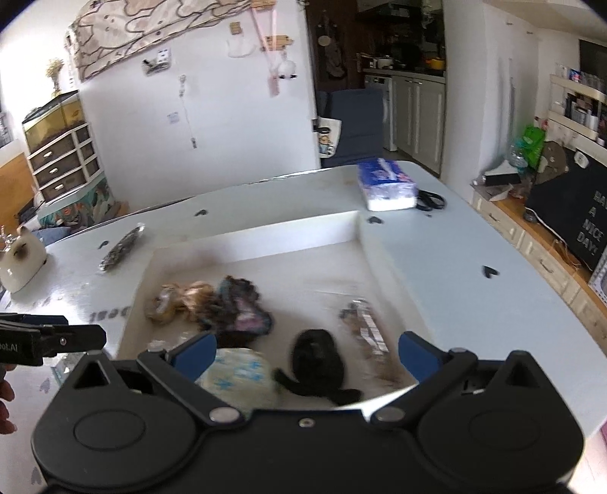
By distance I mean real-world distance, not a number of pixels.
**How far is it from pixel (124, 103) over to pixel (103, 154)? Tell me briefly.**
About 31 cm apart.

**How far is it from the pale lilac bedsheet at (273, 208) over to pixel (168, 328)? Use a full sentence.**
I can't answer that: there isn't a pale lilac bedsheet in the photo.

**Please determine how far apart pixel (352, 55) and pixel (505, 295) are. Tell me briefly.**
354 cm

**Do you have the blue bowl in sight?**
Nope

**Find a blue-and-white tissue pack and give the pixel.**
(387, 184)

